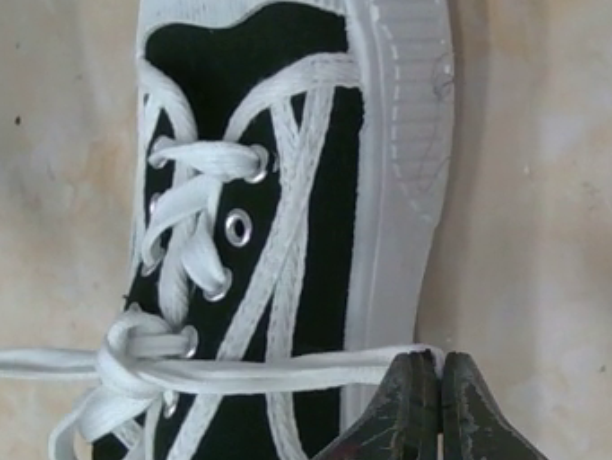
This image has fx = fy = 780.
<question>If you measured straight from the surface at [551, 247] to the surface at [279, 76] with a ruler, what would you get, in centimeters? Number only.</question>
<answer>8.3</answer>
<question>If you measured straight from the surface at [248, 18] to the surface at [417, 44] with a ruler, what would you get, in centimeters? Number only.</question>
<answer>4.0</answer>
<question>If you measured straight from the surface at [51, 49] to the surface at [480, 333] with a ruler, what would you get, in centimeters? Number only.</question>
<answer>19.6</answer>
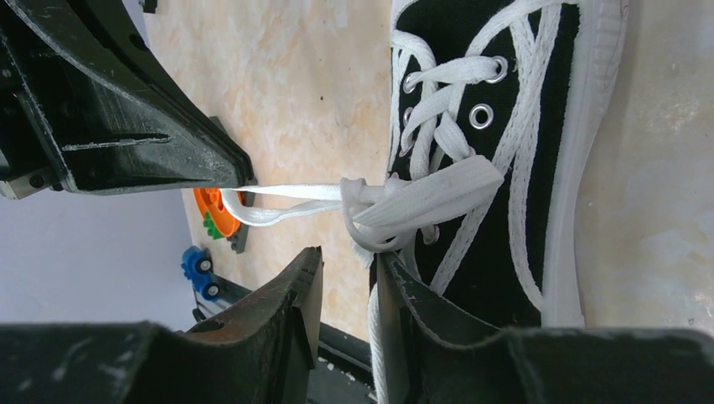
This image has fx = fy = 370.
<question>If you measured straight from the surface at [82, 158] to the surface at [587, 122] with a ruler, what would you get, in centimeters? Number only.</question>
<answer>21.3</answer>
<question>If you measured straight from the surface at [201, 35] to the surface at [34, 62] with a ruler, what would you get, in centimeters? Number only.</question>
<answer>34.6</answer>
<question>If you measured straight from the surface at [402, 367] to the surface at [364, 359] with a ruler, what would you get, in centimeters? Number only.</question>
<answer>25.7</answer>
